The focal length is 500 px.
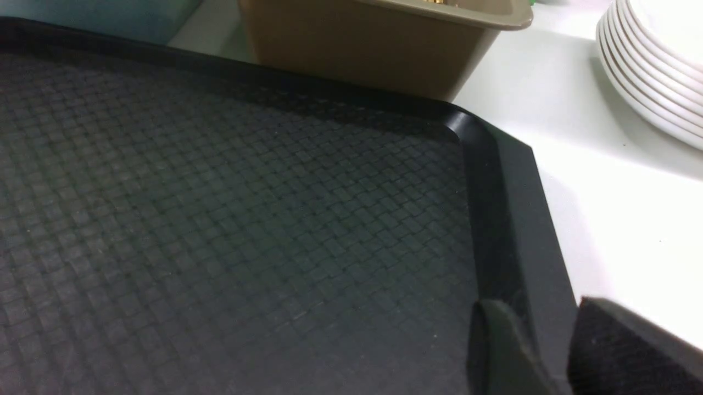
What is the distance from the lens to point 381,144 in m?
0.351

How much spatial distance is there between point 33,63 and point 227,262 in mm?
227

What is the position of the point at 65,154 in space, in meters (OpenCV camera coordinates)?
(-0.172, -0.030, 0.290)

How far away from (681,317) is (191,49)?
39.0 cm

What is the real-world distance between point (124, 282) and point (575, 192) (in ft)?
0.978

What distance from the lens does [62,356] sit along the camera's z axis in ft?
0.662

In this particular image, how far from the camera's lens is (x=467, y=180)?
33.7 centimetres

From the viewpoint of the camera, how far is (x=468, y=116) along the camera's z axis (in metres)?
0.377

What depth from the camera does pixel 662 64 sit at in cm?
39.9

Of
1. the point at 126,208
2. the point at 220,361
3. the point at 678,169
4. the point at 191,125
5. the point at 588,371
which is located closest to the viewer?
the point at 588,371

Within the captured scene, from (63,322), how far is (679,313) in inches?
12.72

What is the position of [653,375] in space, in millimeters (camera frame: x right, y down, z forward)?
(47, 28, 81)

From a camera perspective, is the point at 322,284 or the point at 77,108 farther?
the point at 77,108

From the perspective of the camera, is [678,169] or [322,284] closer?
[322,284]

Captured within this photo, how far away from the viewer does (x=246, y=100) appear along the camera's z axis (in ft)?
1.187

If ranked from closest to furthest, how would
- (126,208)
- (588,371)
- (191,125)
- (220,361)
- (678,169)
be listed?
(588,371) → (220,361) → (126,208) → (191,125) → (678,169)

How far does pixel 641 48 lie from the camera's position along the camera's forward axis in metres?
0.425

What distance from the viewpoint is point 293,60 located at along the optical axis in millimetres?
384

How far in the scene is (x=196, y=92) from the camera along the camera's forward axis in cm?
35.7

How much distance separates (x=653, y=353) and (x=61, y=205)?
0.896ft

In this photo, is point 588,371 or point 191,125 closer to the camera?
point 588,371

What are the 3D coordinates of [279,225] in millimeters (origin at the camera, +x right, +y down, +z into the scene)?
(-46, 11, 278)

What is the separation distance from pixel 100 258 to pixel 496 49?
0.429m
